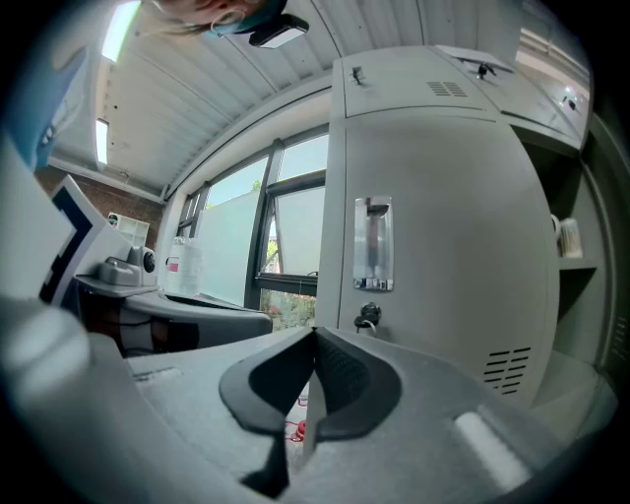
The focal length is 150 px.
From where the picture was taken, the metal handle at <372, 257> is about 15 cm away.
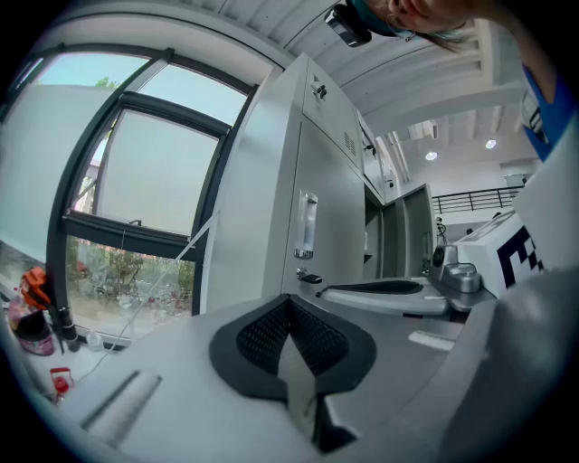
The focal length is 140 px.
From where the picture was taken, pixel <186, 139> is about 72 cm away.
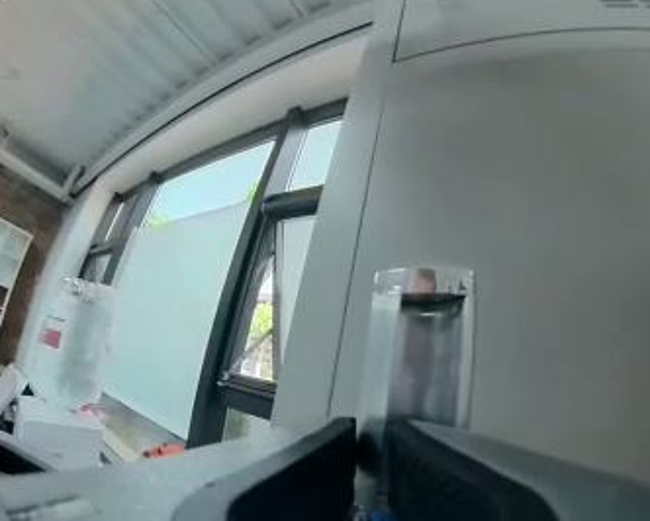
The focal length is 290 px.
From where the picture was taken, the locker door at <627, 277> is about 7 cm away.
